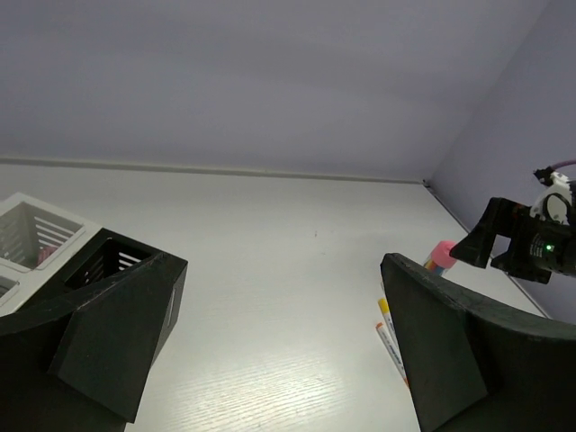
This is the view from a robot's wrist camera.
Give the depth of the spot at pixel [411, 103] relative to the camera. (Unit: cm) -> Around 87.9 centimeters
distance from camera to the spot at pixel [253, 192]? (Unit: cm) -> Around 75.8 centimeters
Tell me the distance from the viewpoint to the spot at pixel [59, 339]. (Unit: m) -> Around 0.078 meters
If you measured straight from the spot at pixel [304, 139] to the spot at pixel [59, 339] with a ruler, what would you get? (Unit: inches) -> Around 31.7 inches
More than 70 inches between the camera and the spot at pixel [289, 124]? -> No
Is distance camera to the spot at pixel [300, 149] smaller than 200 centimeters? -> Yes
